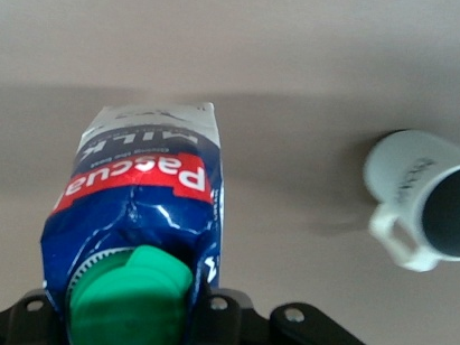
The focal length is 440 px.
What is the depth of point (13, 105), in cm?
40.1
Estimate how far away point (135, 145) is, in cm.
14.5
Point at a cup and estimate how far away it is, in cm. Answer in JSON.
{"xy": [428, 179], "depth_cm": 32.4}
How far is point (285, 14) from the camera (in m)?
0.38
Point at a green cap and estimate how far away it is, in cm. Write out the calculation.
Pixel: (127, 319)
Opposite edges: (69, 313), (185, 313)
Apparent size = 185 − 69 = 116 px
Physical size ≈ 2.9 cm
Distance from the camera = focal length × physical size / apparent size = 440 × 2.9 / 116 = 11.0 cm
